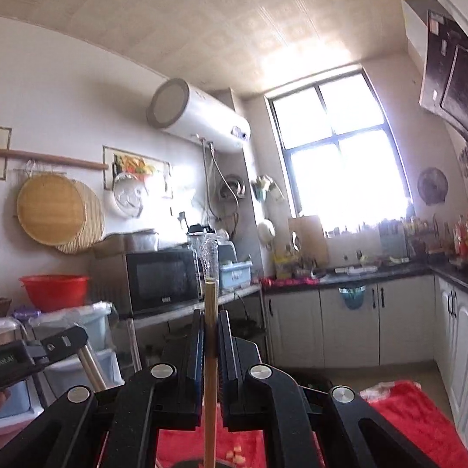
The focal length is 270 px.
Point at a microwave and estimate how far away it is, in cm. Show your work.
Location: (140, 282)
Endpoints: (142, 252), (148, 314)
Apparent size = √((148 - 142)² + (314 - 252)²) = 62 px
Actual size ≈ 27.1 cm
Depth = focal length × actual size / apparent size = 270 × 27.1 / 62 = 118.0 cm
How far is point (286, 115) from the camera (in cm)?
251.0
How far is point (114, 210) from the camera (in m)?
1.486
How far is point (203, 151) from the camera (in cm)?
227.4
